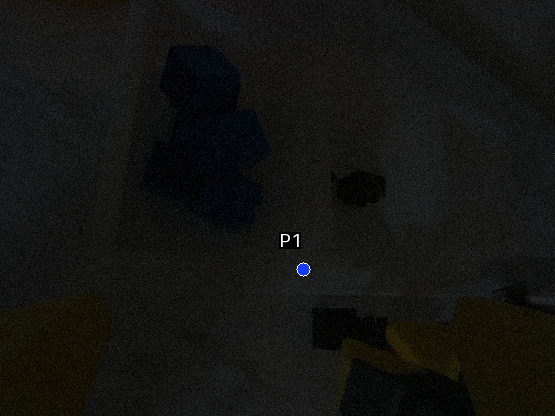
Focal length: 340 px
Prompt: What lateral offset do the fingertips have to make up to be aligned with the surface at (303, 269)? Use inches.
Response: Right: 0.6 inches.

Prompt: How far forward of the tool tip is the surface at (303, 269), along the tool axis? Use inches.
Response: 4.4 inches.

